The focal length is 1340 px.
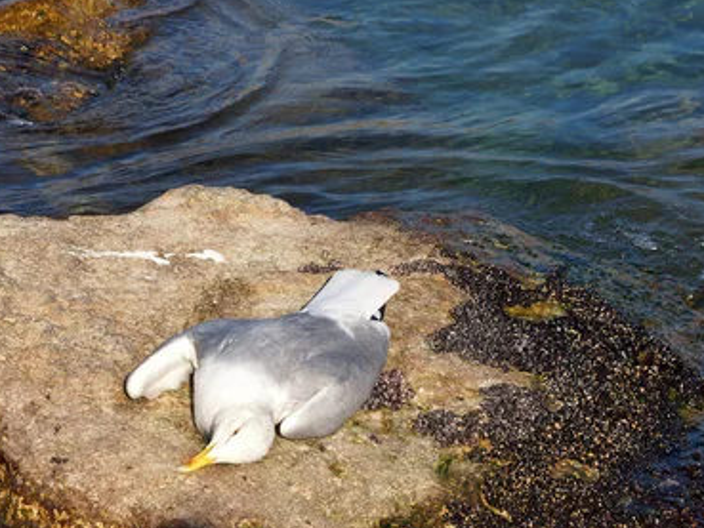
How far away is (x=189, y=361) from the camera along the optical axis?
571 cm

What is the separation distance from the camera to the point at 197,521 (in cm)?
521

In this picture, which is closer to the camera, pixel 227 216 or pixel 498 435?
pixel 498 435

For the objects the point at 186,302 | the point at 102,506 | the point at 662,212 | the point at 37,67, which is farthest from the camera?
the point at 37,67

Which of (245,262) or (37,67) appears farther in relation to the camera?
(37,67)

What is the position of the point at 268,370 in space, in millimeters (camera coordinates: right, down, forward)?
(-349, 445, 5574)

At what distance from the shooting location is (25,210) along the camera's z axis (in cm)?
872

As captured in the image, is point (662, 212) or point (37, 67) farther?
point (37, 67)

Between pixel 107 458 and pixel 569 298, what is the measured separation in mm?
2701

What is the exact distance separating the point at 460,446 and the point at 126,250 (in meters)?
2.06

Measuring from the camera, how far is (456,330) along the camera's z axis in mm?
6440

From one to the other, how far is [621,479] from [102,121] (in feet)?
18.2

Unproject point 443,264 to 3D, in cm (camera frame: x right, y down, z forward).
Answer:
(48, 0, 709)

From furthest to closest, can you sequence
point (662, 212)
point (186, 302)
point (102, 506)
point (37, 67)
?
point (37, 67) > point (662, 212) > point (186, 302) > point (102, 506)

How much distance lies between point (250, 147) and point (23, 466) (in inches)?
187

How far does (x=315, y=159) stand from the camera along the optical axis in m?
9.69

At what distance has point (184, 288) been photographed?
6.49 m

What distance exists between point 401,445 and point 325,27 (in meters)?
7.04

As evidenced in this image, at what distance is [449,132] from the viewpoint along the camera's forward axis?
10.2 m

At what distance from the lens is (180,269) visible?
6633 millimetres

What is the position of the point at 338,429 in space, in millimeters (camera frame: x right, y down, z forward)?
(-57, 702, 5678)

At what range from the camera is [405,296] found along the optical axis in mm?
6709

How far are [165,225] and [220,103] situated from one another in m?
3.56
